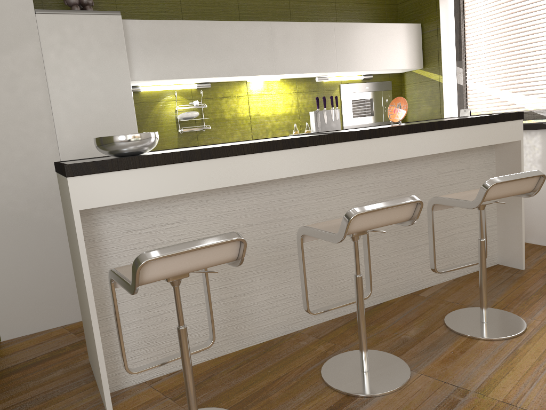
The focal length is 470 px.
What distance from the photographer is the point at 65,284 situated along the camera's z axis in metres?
3.24

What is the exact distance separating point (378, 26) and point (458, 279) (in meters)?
2.48

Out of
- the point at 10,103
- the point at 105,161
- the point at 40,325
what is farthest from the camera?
the point at 40,325

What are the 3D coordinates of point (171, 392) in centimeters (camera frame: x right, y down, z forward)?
(-49, 90, 227)

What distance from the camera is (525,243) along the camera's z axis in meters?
4.08

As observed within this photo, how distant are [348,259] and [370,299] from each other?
34cm

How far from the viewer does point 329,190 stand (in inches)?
111

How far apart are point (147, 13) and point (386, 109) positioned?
2.57 meters

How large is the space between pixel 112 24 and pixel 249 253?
189cm

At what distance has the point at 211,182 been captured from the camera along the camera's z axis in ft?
7.37

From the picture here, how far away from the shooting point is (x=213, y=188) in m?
2.25

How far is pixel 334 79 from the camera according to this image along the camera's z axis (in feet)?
15.2

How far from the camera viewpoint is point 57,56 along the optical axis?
3.09m

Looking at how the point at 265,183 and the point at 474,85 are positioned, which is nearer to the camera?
the point at 265,183

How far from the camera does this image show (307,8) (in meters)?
4.46

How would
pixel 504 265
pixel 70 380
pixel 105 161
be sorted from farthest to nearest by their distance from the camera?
pixel 504 265 > pixel 70 380 > pixel 105 161

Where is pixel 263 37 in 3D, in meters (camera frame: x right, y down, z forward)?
(-0.08, -1.38, 3.91)

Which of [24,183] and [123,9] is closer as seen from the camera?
[24,183]

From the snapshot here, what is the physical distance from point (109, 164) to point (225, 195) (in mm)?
672

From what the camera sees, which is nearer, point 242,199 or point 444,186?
point 242,199

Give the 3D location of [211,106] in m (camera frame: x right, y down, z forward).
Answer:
(-0.53, -0.85, 4.10)

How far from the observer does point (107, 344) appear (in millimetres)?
2290

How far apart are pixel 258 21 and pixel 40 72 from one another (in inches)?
77.9
